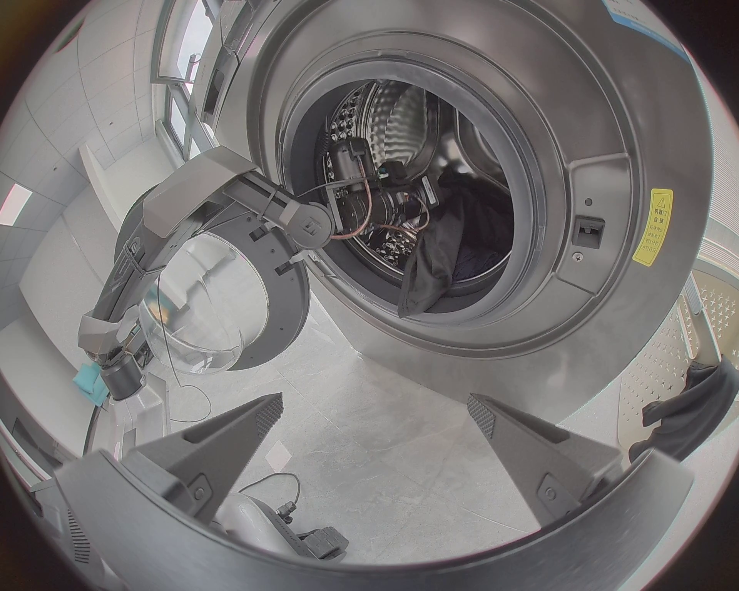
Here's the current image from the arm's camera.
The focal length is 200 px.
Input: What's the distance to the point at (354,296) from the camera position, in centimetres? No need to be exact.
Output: Around 40 centimetres.
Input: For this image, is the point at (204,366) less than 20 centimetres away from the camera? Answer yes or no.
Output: no
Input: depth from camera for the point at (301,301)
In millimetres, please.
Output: Roughly 394 millimetres from the viewpoint.
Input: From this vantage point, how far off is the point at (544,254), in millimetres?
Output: I'd estimate 123 millimetres.
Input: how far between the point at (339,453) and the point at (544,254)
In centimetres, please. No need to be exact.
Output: The distance is about 60 centimetres.
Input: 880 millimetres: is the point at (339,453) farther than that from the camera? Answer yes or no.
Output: no
